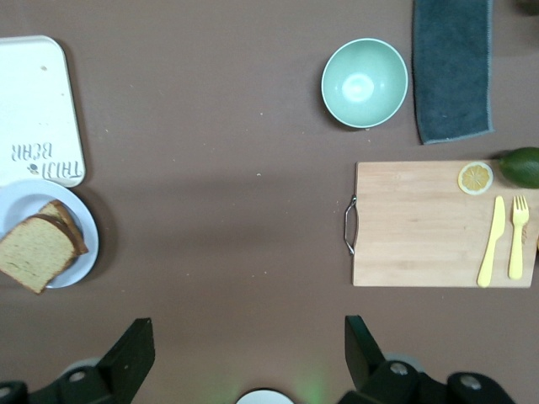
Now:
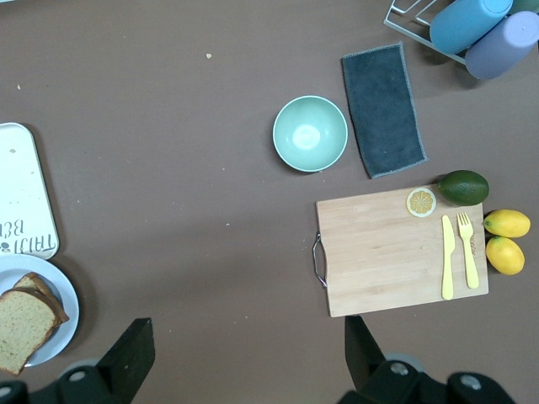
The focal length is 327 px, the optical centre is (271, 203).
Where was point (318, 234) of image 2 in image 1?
[354, 197]
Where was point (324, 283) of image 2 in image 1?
[352, 250]
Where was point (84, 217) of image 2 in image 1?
[112, 148]
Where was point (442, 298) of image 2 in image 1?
[477, 284]
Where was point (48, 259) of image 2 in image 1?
[72, 188]
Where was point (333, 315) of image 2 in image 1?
[355, 284]
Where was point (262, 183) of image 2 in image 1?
[301, 135]
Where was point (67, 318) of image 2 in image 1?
[87, 250]
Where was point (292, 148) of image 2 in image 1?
[340, 99]
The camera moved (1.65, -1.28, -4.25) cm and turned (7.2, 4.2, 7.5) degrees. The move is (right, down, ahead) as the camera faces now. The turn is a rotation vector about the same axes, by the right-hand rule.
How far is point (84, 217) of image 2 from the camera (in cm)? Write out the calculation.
Same point in image 1: (112, 148)
Lens distortion: small
Corrected for the turn = (112, 148) rotated by (-7.2, -4.2, -7.5) degrees = (80, 212)
Shift in y = 212 - 217 = -5 px, too small to triangulate
Estimated depth: about 63.3 cm
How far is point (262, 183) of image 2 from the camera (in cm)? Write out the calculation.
Same point in image 1: (301, 135)
Lens distortion: small
Corrected for the turn = (301, 135) rotated by (-7.2, -4.2, -7.5) degrees = (270, 175)
Shift in x = 270 - 262 = 8 px, too small to triangulate
Estimated depth: about 63.7 cm
